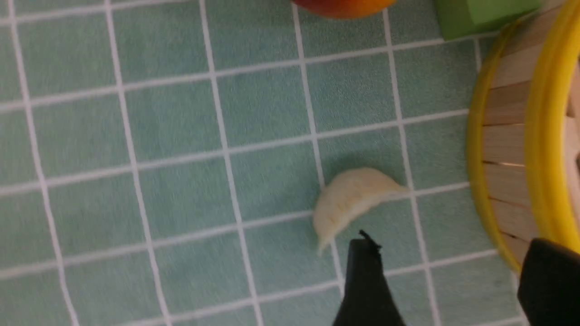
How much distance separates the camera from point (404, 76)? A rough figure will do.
0.23 m
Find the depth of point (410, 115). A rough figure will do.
0.23 m
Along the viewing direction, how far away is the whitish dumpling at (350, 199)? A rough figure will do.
0.21 m
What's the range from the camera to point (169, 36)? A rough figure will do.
0.22 m
